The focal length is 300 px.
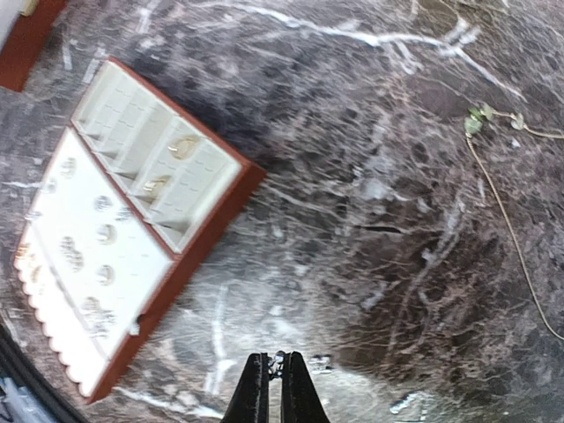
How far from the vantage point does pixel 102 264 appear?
0.16 meters

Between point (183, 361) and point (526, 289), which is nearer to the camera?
point (526, 289)

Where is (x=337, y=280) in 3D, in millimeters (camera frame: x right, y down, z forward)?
(30, 32, 137)

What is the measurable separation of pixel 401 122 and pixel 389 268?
2.75 inches

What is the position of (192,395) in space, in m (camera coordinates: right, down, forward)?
(-0.050, 0.113, 0.158)

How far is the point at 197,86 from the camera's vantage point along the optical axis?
176 mm

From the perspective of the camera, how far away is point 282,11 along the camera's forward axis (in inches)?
6.35

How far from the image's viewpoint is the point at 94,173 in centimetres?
17.0

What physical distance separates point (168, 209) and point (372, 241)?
0.338ft

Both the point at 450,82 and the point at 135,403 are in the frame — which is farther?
the point at 135,403

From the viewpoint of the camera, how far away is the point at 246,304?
0.498 ft

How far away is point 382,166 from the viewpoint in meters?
0.14

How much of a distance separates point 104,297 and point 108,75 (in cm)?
15.2

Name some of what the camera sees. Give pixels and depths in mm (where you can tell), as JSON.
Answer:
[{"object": "mixed jewelry", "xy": [106, 233], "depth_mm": 160}, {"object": "ring", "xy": [182, 148]}, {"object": "thin chain", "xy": [504, 212]}]

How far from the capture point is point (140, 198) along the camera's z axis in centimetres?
15.4

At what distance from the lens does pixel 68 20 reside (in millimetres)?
267

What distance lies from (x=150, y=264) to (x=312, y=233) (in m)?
0.08

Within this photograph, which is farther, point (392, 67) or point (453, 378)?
point (392, 67)
